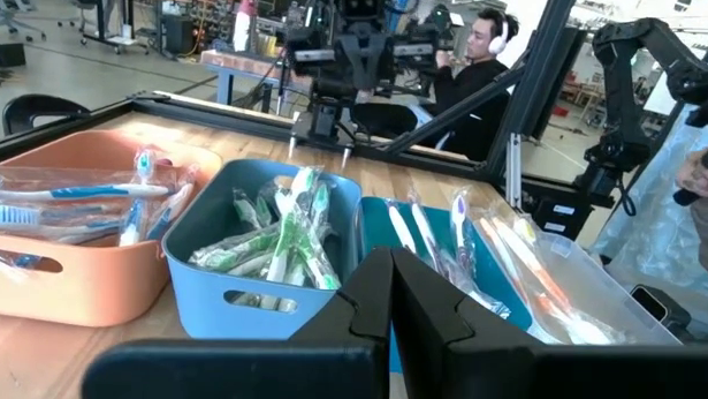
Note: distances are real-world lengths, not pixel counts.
(1) How far is pixel (298, 324) located from pixel (321, 130)? A rough figure will do. Tell me briefly.
Solution: 54 centimeters or so.
(2) What's the camera's distance to pixel (45, 172)? A rough figure will do. Tell me briefly.
Solution: I'd estimate 29 centimeters.
(3) Is distance camera to pixel (233, 62) smaller than 430 centimeters? True or false?
Solution: True.
(4) Pixel (12, 192) vs pixel (321, 130), which is nearer the lens? Tell me briefly.
Solution: I'd say pixel (12, 192).
(5) Depth of pixel (38, 278) from the viewer? A rough figure will do. Tell me briefly.
Solution: It's roughly 23 centimeters from the lens.
(6) Along the viewing direction, how far away is pixel (298, 324)? A rough figure will do. Tell me briefly.
Solution: 26 centimeters, roughly.
